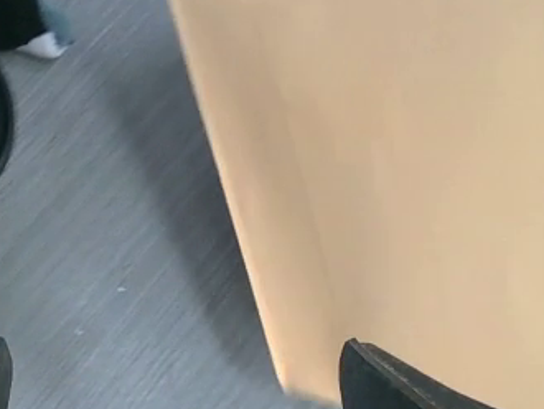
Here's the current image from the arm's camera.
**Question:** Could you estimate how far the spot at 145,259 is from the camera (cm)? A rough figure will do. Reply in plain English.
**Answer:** Looks like 38 cm.

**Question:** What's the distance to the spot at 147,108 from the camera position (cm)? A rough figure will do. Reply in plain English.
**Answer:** Close to 39 cm.

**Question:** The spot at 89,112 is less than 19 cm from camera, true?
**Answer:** No

